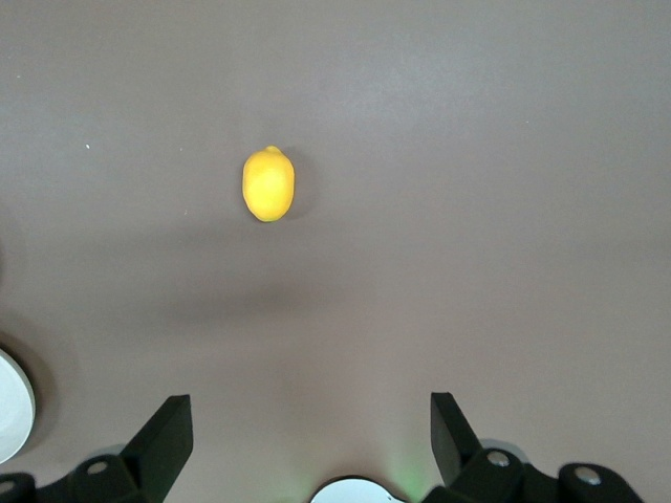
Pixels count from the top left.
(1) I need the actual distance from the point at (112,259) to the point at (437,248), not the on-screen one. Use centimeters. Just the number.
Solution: 44.7
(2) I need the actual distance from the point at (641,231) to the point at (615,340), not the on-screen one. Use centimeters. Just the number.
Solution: 16.5
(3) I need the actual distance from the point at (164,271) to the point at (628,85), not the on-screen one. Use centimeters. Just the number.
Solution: 65.6
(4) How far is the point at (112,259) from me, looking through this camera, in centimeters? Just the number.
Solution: 55.4
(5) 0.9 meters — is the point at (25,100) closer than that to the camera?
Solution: yes
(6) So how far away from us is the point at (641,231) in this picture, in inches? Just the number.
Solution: 21.9
